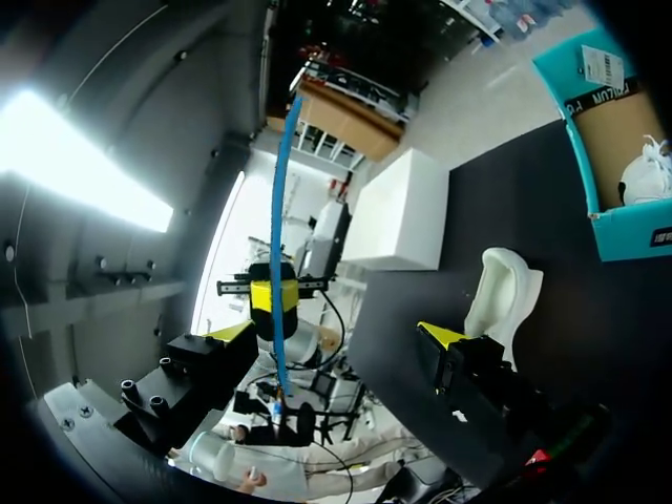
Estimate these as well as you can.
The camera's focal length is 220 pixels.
depth order pixel x=415, y=176 vs pixel x=397, y=105 - farther	pixel x=397, y=105
pixel x=253, y=253 distance from lens (m)	1.66
deeper object, pixel x=462, y=240 vs pixel x=211, y=105	pixel x=211, y=105
estimated depth of pixel x=468, y=83 (m)	1.60
spatial distance pixel x=253, y=253 to pixel x=415, y=176 (m)	1.45
pixel x=344, y=366 z-depth (m)	2.11
